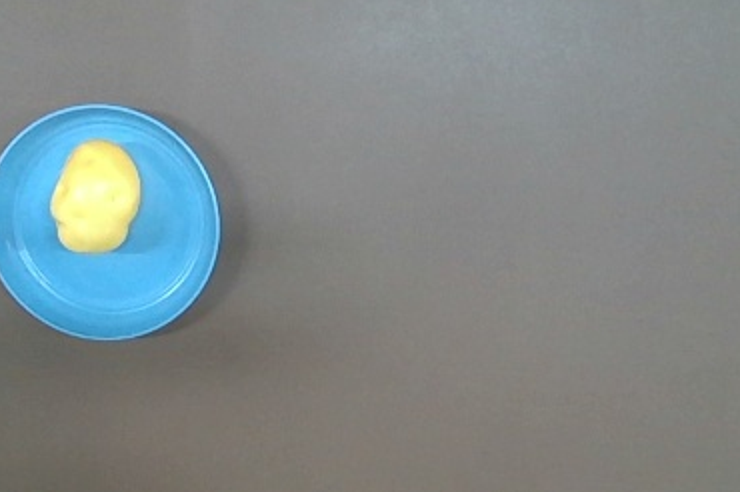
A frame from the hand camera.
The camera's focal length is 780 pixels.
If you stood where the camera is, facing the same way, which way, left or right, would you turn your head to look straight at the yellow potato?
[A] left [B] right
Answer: A
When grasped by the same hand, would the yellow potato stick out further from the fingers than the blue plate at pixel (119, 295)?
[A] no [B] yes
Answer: A
